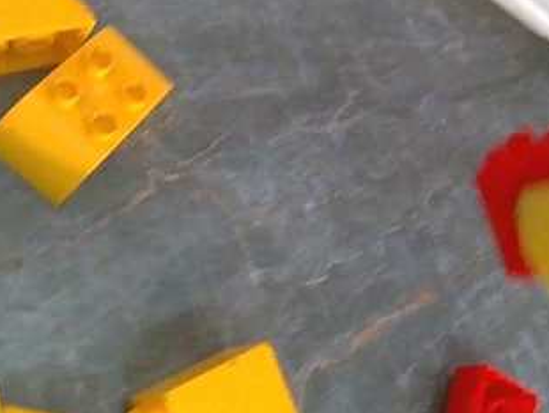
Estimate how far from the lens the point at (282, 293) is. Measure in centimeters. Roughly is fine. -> 28
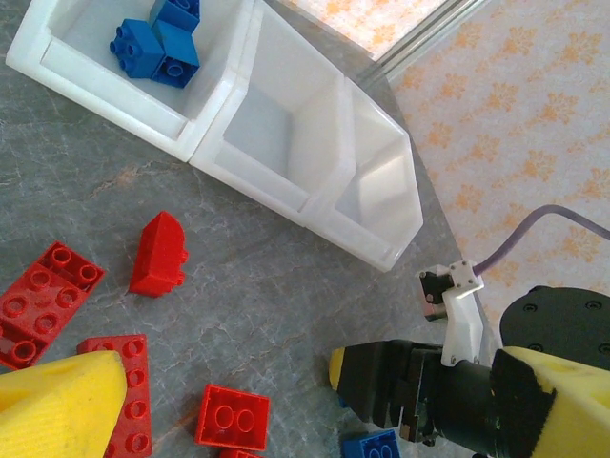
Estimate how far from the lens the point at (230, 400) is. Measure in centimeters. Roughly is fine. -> 24
